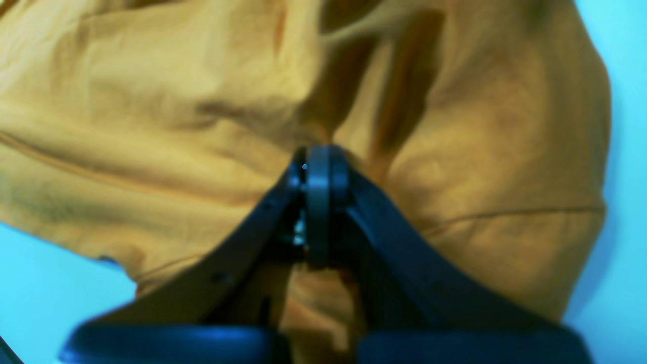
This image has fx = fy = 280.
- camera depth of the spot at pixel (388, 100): 4.2 inches
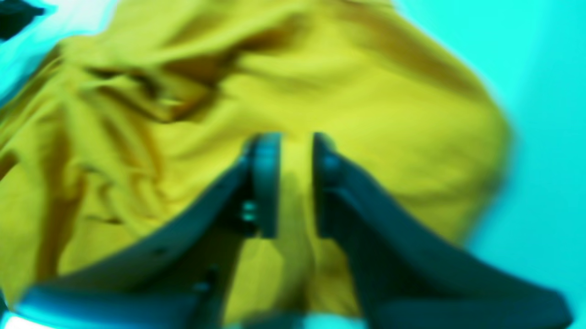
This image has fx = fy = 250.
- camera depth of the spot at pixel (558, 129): 6.1 inches
